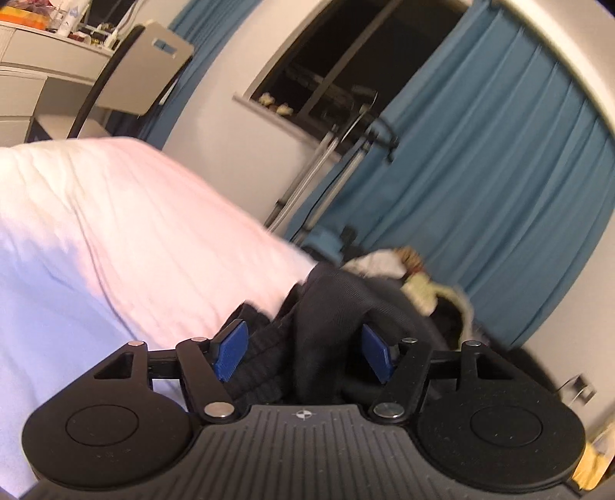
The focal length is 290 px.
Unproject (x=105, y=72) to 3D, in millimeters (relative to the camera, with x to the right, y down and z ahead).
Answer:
(-634, -590, 596)

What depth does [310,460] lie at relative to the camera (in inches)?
1.82

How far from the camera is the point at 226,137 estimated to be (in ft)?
4.89

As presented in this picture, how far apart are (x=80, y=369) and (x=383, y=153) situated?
4.728 feet

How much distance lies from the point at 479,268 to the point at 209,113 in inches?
70.98

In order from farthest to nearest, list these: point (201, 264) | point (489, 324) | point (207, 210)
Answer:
1. point (489, 324)
2. point (207, 210)
3. point (201, 264)

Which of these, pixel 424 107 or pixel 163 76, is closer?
pixel 163 76

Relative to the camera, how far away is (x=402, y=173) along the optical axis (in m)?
1.37

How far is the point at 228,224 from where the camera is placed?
419 mm

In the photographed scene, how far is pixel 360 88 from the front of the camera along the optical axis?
3.287 feet

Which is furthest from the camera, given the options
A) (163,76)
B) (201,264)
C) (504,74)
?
(504,74)

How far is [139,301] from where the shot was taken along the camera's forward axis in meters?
0.22

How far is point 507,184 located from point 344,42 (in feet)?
4.09

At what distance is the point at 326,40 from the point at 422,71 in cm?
62.7

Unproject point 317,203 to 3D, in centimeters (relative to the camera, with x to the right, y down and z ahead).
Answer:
(5.0, -22.2, 115.3)

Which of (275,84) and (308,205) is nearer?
(308,205)

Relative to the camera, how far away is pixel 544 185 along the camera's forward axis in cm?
120.1

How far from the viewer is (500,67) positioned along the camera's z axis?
106.5 cm

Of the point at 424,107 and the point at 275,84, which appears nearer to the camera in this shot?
the point at 424,107

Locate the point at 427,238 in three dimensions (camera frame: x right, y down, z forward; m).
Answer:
(0.658, -0.108, 1.451)

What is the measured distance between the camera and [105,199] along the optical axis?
0.27m

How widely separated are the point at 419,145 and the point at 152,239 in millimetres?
1391

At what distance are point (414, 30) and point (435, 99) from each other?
22.26 inches
